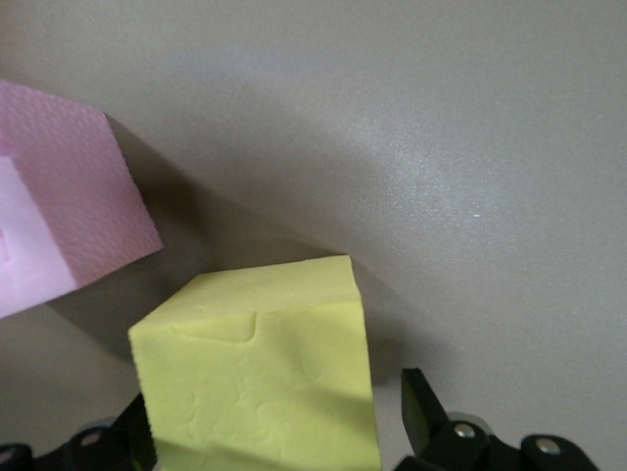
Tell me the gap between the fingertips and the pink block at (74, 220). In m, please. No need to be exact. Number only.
0.10

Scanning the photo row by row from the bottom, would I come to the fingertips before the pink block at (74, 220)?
yes

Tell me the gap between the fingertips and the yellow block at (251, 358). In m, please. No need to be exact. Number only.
0.07

